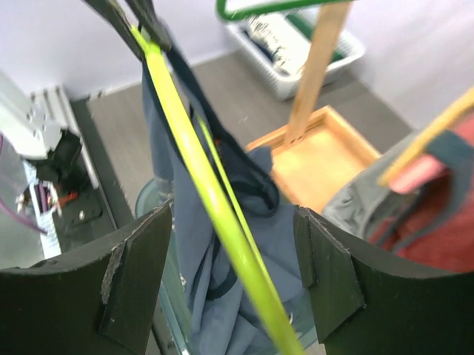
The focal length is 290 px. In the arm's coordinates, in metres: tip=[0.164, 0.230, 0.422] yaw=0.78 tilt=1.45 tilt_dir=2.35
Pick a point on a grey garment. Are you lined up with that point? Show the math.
Grey garment: at (226, 325)
Spot straight below the gripper: (232, 212)
Offset right in the picture: about 0.002 m
Offset up in the picture: about -0.018 m
Picture right, in the arm's axes = (cos(yaw), sin(yaw)) = (cos(0.78), sin(0.78)) = (0.711, 0.703)
Picture up, in the arm's axes = (-sin(yaw), cos(yaw)) = (-0.703, 0.711)
Move = offset right * picture right + offset up * picture up = 0.002 * (0.711, 0.703) + (-0.018) * (-0.703, 0.711) = (0.014, -0.011) m
New position = tip + move = (0.164, 0.230) + (0.014, -0.011) = (0.178, 0.219) m
Length of the move = sqrt(0.014^2 + (-0.011)^2) = 0.018 m
Lined up (within 0.02 m)? 0.018 < 0.02, so yes
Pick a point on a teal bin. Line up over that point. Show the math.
Teal bin: at (149, 197)
Spot straight below the gripper: (232, 212)
Offset right in the picture: about -0.144 m
Offset up in the picture: about 0.187 m
Picture right, in the arm's axes = (cos(yaw), sin(yaw)) = (cos(0.78), sin(0.78)) = (0.711, 0.703)
Picture up, in the arm's axes = (-sin(yaw), cos(yaw)) = (-0.703, 0.711)
Move = offset right * picture right + offset up * picture up = -0.144 * (0.711, 0.703) + 0.187 * (-0.703, 0.711) = (-0.234, 0.032) m
New position = tip + move = (0.164, 0.230) + (-0.234, 0.032) = (-0.070, 0.262) m
Length of the move = sqrt((-0.234)^2 + 0.032^2) = 0.236 m
Lined up to begin with (within 0.02 m)? 0.236 >= 0.02, so no
